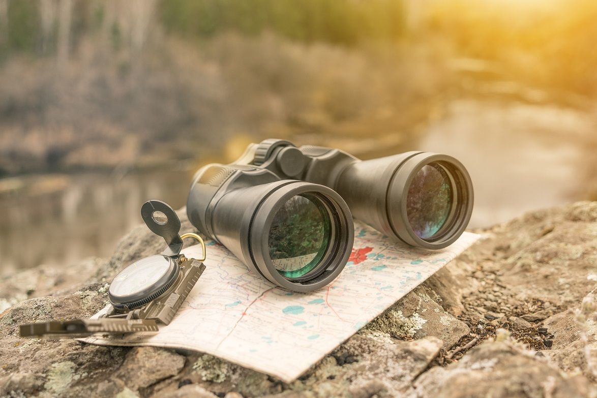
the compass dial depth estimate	40.1 centimeters
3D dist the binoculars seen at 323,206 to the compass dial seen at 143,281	12.4 centimeters
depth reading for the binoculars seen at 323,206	43.0 centimeters
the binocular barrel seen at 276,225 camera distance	41.2 centimeters
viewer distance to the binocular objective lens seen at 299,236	42.5 centimeters
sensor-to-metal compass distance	39.8 centimeters
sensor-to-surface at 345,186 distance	49.9 centimeters
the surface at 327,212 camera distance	43.2 centimeters
